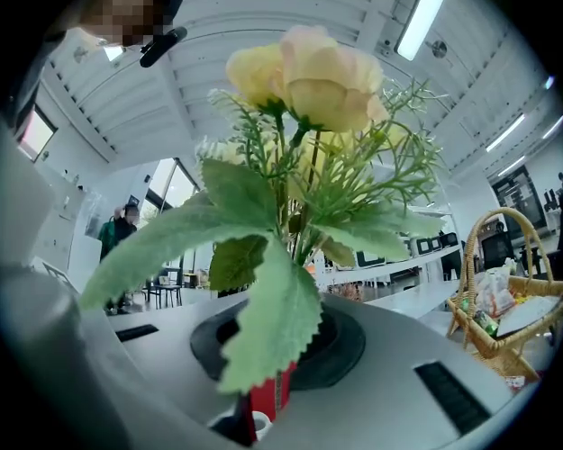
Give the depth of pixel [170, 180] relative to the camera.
It's roughly 371.9 centimeters from the lens.

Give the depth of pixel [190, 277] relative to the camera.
It's roughly 452.9 centimeters from the lens.

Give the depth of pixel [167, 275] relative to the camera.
It's roughly 215.8 centimeters from the lens.

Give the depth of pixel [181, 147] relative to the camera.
It's roughly 155.6 centimeters from the lens.

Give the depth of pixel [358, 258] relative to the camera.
It's roughly 82.2 centimeters from the lens.

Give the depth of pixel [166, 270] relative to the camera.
It's roughly 219.1 centimeters from the lens.

